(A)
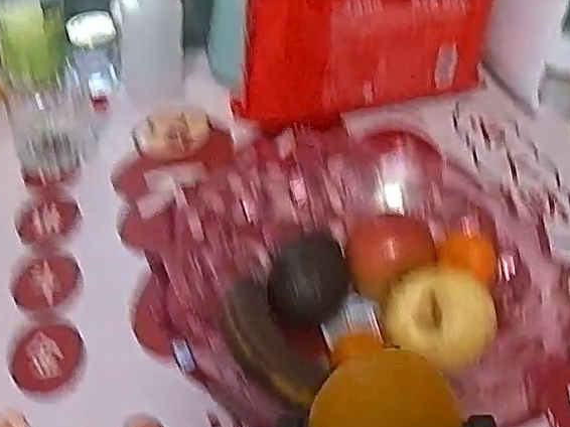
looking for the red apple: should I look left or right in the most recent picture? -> right
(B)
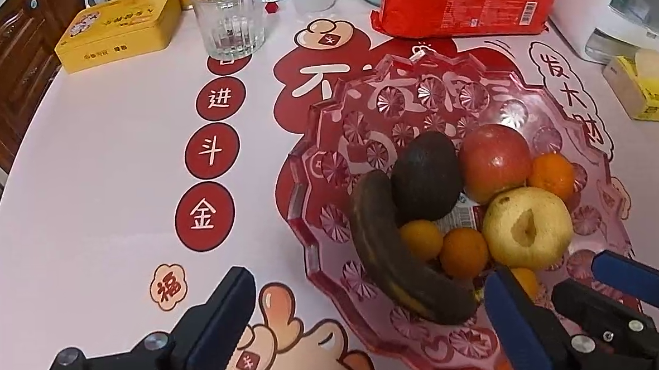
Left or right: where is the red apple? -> right
